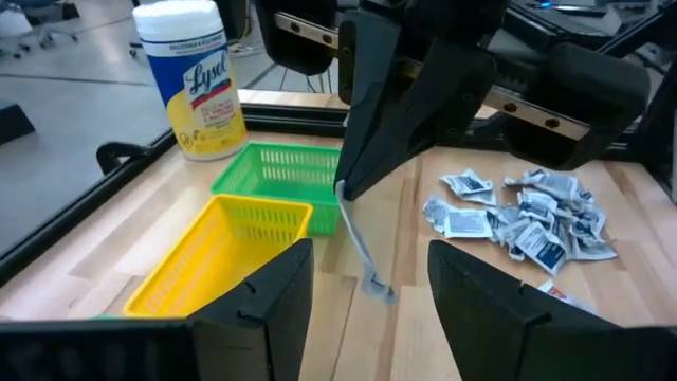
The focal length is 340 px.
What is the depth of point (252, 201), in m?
0.36
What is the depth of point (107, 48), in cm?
405.6
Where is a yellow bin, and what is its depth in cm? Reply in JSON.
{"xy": [245, 228], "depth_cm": 38.3}
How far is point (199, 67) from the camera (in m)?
0.45
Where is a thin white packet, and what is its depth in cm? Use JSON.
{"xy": [536, 241], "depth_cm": 35.3}
